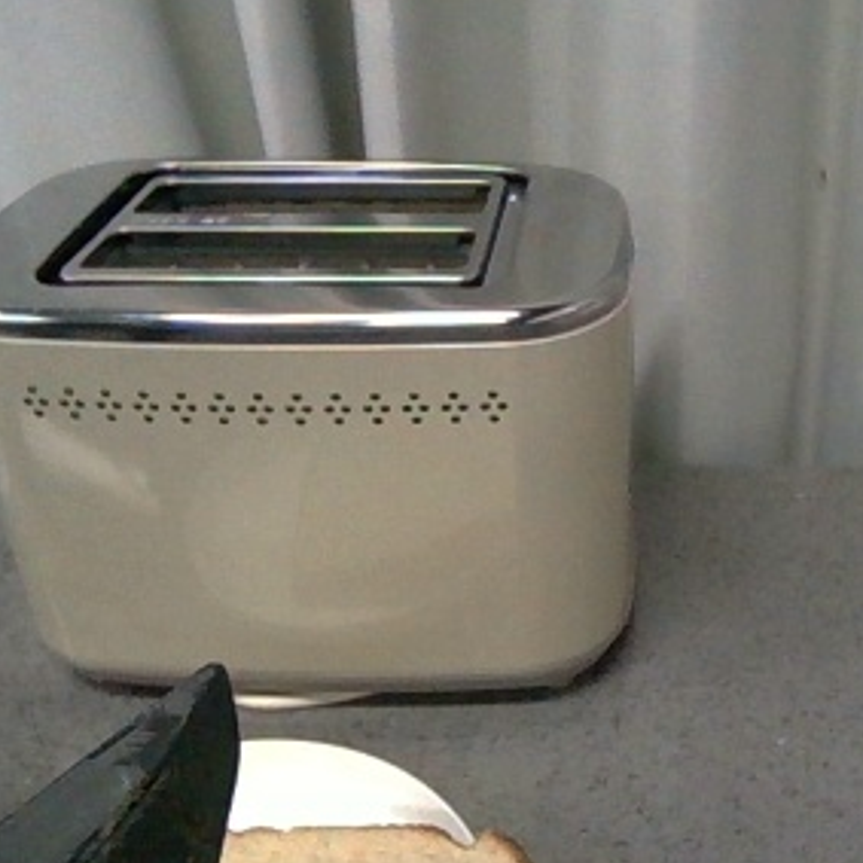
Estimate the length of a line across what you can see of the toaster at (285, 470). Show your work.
True size ~ 22.1 cm
Opposite edges: (285, 163), (285, 693)
Size in pixels = 693 - 163 = 530 px
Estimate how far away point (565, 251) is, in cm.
44.6
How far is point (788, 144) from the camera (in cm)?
61.1
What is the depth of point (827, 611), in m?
0.550
